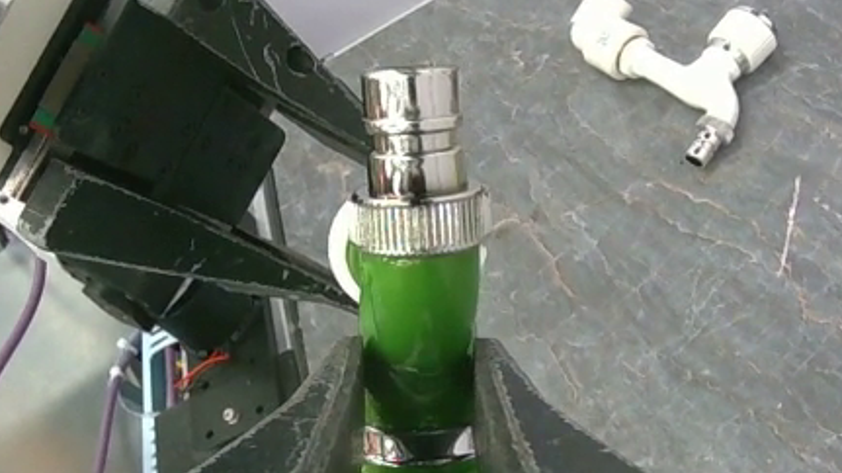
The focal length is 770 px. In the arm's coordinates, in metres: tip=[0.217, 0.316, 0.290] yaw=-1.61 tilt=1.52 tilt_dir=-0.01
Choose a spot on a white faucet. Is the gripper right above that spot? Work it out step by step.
White faucet: pixel (612, 42)
Going straight down, the gripper lands at: (422, 354)
Gap right in the image ≈ 0.038 m
Gap up in the image ≈ 0.352 m
Image right, in the arm's axes = (cos(yaw), sin(yaw)) = (cos(-1.61), sin(-1.61)) = (-0.039, -0.999)
Image up, in the arm's axes = (-sin(yaw), cos(yaw)) = (0.999, -0.039)
Move = gap right * image right + gap up * image up = 0.038 * (-0.039, -0.999) + 0.352 * (0.999, -0.039) = (0.350, -0.052) m
New position = tip + move = (0.217, 0.316) + (0.350, -0.052) = (0.567, 0.264) m
Length of the move = sqrt(0.350^2 + (-0.052)^2) = 0.354 m
Lined up (within 0.02 m)? 0.354 >= 0.02, so no
